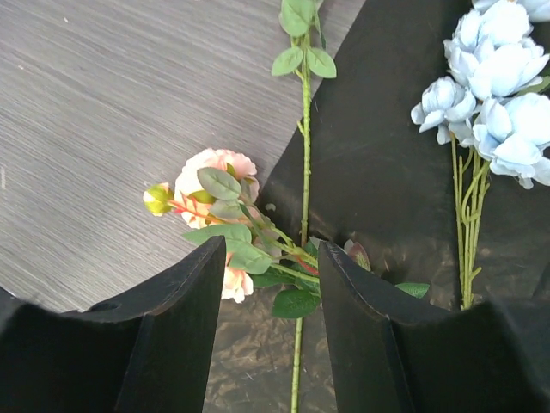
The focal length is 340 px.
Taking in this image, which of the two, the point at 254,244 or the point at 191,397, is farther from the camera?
the point at 254,244

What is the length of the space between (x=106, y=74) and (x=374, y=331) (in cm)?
38.7

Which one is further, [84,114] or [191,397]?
[84,114]

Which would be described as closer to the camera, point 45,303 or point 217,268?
point 217,268

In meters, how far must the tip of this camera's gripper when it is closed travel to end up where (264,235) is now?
0.119

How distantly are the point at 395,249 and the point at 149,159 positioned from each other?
25.2 cm

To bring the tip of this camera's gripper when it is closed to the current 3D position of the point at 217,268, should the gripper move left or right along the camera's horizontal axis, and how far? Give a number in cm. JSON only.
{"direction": "left", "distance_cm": 2.0}

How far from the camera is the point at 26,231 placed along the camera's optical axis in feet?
1.166

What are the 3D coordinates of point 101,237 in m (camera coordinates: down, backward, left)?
(0.032, -0.342, 0.178)

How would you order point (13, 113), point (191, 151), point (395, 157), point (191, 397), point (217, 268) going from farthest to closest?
1. point (13, 113)
2. point (191, 151)
3. point (395, 157)
4. point (217, 268)
5. point (191, 397)

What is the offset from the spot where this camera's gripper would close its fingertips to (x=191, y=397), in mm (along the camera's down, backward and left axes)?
(35, 56, 21)

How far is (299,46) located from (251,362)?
0.288 m

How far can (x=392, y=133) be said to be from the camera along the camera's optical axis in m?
0.305

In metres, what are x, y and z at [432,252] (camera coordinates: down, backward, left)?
(0.040, -0.292, -0.136)

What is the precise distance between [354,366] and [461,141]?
0.247 m

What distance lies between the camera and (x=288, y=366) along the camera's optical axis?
0.305 meters

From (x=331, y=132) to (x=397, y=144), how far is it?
6.0 centimetres

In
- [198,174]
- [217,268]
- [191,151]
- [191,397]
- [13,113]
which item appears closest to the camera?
[191,397]

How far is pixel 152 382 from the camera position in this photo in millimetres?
68

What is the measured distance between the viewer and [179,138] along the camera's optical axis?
0.336 metres

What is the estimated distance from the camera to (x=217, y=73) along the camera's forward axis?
33.5cm

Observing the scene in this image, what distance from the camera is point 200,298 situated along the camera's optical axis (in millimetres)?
102

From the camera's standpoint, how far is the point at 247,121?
32.7cm

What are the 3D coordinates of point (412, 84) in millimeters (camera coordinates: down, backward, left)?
(-111, -305, -125)

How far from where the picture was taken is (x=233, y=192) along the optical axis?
0.272 meters

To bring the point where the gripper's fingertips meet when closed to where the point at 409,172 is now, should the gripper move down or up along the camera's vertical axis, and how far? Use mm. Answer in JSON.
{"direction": "up", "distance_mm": 48}

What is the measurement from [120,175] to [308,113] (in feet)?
0.655
